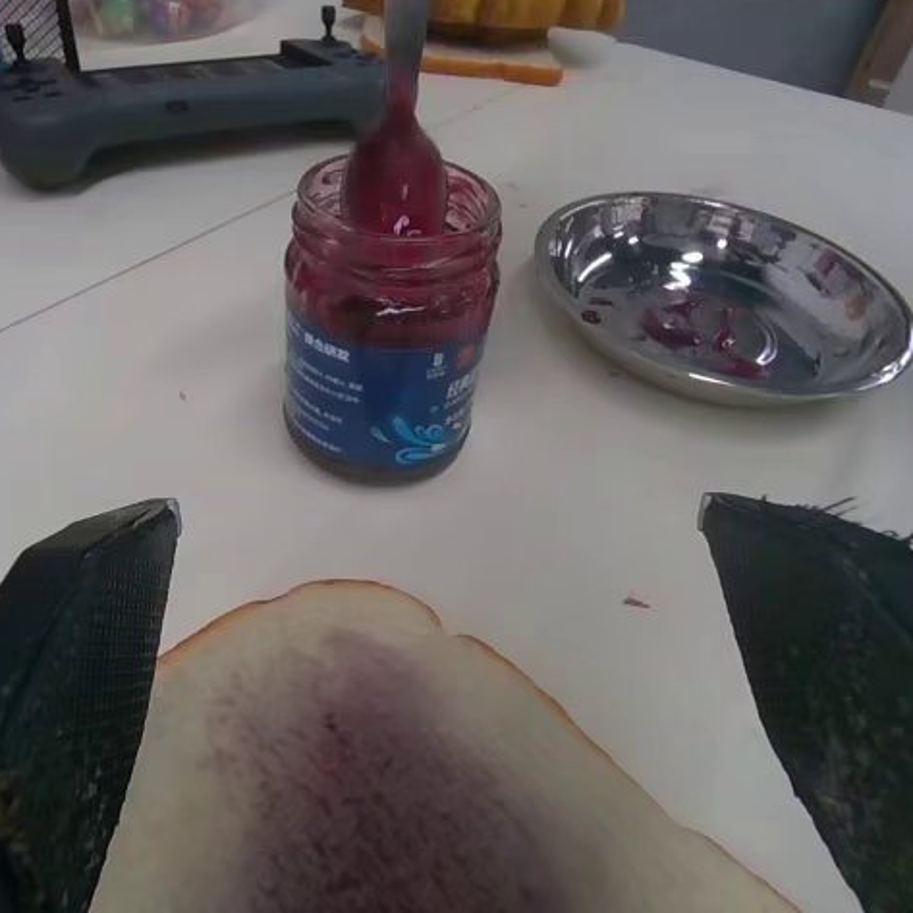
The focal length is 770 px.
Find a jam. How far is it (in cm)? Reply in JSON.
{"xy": [385, 278], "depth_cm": 18.1}
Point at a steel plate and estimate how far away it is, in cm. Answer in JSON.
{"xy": [726, 294], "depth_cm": 32.6}
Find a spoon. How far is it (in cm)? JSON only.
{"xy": [392, 145], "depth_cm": 17.4}
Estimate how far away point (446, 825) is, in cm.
15.2
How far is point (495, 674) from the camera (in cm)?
17.7
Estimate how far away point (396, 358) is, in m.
0.194
